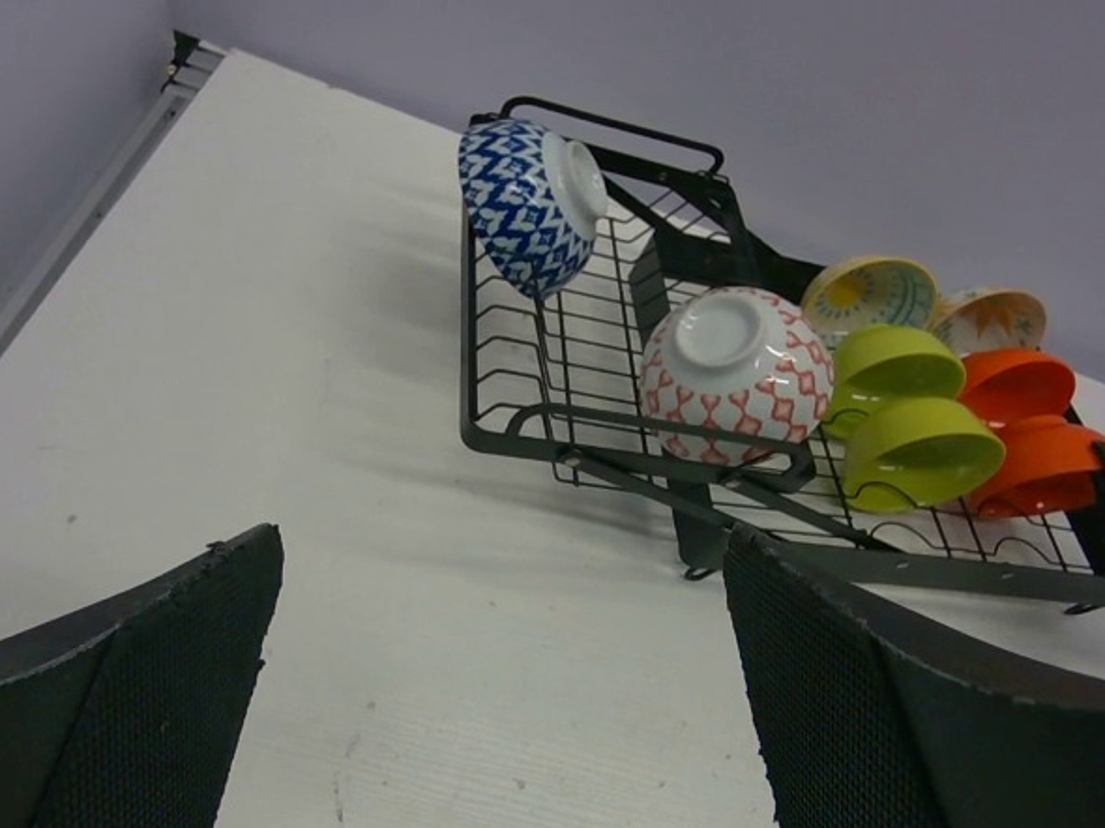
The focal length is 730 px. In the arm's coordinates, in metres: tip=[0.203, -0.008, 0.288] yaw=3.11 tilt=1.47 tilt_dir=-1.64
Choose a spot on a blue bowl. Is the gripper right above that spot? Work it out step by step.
Blue bowl: at (532, 186)
Where the gripper would land: (340, 814)
Error right in the image ≈ 0.045 m
Error up in the image ≈ 0.302 m
Image right, in the arm's axes = (cos(yaw), sin(yaw)) = (cos(3.11), sin(3.11)) = (-1.000, 0.032)
Image up, in the arm's axes = (-sin(yaw), cos(yaw)) = (-0.032, -1.000)
Move = error right × image right + error up × image up = 0.045 × (-1.000, 0.032) + 0.302 × (-0.032, -1.000) = (-0.055, -0.301) m
Target = tip + move = (0.203, -0.008) + (-0.055, -0.301) = (0.148, -0.309) m
Distance to move = √((-0.055)² + (-0.301)²) = 0.306 m
Lined up (within 0.02 m)? 0.306 ≥ 0.02, so no
